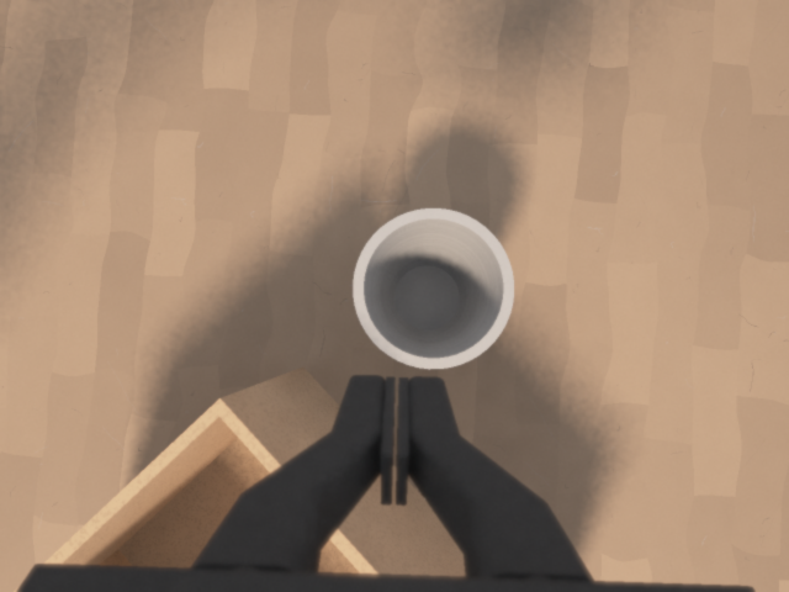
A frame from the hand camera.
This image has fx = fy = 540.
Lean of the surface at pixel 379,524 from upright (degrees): 0 degrees
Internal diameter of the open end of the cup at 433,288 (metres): 0.060 metres
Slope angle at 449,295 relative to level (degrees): 0 degrees
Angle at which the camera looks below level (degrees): 86 degrees
